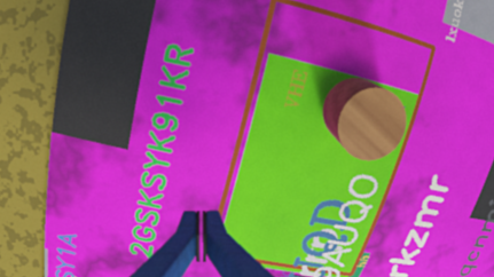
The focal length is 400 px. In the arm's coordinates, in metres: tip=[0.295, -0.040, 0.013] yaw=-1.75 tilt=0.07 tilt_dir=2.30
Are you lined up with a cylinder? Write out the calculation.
Cylinder: pixel (365, 118)
Where the gripper would land: (205, 165)
Gap right in the image ≈ 0.070 m
Gap up in the image ≈ 0.033 m
Image right, in the arm's axes = (cos(yaw), sin(yaw)) = (cos(-1.75), sin(-1.75)) = (-0.178, -0.984)
Image up, in the arm's axes = (-sin(yaw), cos(yaw)) = (0.984, -0.178)
Move = gap right × image right + gap up × image up = 0.070 × (-0.178, -0.984) + 0.033 × (0.984, -0.178) = (0.020, -0.075) m
Target = tip + move = (0.295, -0.040) + (0.020, -0.075) = (0.315, -0.115) m
Length of the move = √(0.020² + (-0.075)²) = 0.078 m
Lined up (within 0.02 m)? 0.078 ≥ 0.02, so no
